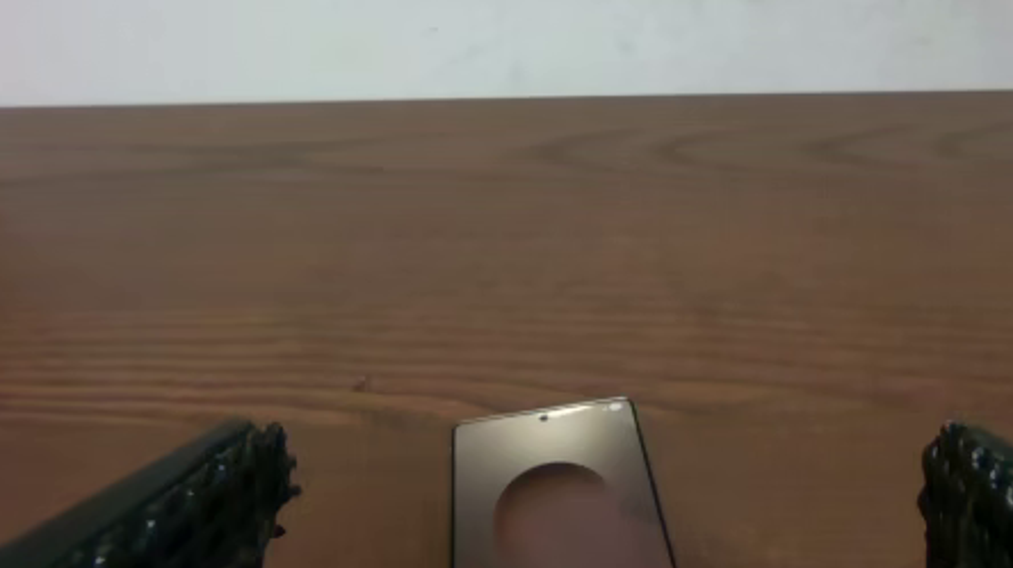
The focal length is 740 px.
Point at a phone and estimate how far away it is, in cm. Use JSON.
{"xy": [560, 532], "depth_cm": 27.0}
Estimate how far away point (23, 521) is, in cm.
27.4
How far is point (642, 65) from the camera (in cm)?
59.0
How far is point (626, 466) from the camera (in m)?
0.292
